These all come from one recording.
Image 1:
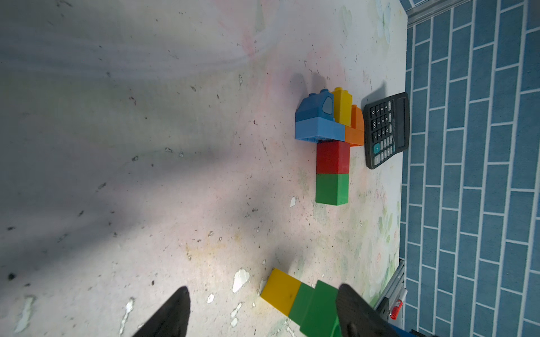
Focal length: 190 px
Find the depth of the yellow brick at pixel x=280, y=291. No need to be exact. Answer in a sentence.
The z-distance from the camera to the yellow brick at pixel x=280, y=291 is 19cm.
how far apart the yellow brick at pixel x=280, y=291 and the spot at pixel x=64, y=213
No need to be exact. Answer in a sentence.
The spot at pixel x=64, y=213 lies at a distance from the yellow brick at pixel x=280, y=291 of about 18cm.
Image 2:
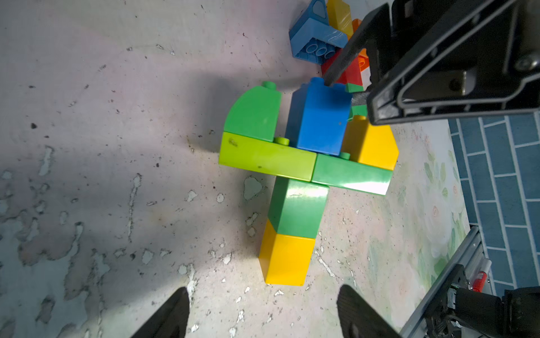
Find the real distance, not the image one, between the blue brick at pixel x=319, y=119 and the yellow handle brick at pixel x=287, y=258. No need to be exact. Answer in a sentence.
The 3D distance between the blue brick at pixel x=319, y=119 and the yellow handle brick at pixel x=287, y=258 comes to 9cm.
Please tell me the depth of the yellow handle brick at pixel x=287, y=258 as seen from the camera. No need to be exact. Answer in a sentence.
From the lens, the yellow handle brick at pixel x=287, y=258 is about 14cm away.
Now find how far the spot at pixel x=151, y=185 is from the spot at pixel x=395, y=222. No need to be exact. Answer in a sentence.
The spot at pixel x=395, y=222 and the spot at pixel x=151, y=185 are 34cm apart.
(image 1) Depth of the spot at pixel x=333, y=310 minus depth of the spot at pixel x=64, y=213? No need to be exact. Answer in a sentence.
The distance from the camera to the spot at pixel x=333, y=310 exceeds that to the spot at pixel x=64, y=213 by 5cm.
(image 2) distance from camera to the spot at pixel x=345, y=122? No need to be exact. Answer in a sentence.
Looking through the camera, the spot at pixel x=345, y=122 is about 13cm away.
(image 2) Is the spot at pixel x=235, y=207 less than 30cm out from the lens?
yes
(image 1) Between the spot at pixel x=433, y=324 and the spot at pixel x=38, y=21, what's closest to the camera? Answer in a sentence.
Weighing the spot at pixel x=433, y=324 against the spot at pixel x=38, y=21 for camera distance, the nearer is the spot at pixel x=38, y=21.
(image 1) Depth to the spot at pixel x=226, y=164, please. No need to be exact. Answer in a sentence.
The distance from the camera to the spot at pixel x=226, y=164 is 16cm.
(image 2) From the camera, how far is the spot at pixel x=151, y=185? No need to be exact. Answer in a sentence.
The estimated depth of the spot at pixel x=151, y=185 from the camera is 13cm.
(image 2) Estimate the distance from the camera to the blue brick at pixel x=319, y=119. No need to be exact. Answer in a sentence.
The camera sees the blue brick at pixel x=319, y=119 at a depth of 12cm.
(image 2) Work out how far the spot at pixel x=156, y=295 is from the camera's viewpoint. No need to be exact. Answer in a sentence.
From the lens, the spot at pixel x=156, y=295 is about 13cm away.
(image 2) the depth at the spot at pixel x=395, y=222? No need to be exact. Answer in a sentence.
The distance between the lens and the spot at pixel x=395, y=222 is 30cm.
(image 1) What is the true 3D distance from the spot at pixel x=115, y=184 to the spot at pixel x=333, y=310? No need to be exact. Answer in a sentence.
The straight-line distance between the spot at pixel x=115, y=184 and the spot at pixel x=333, y=310 is 18cm.
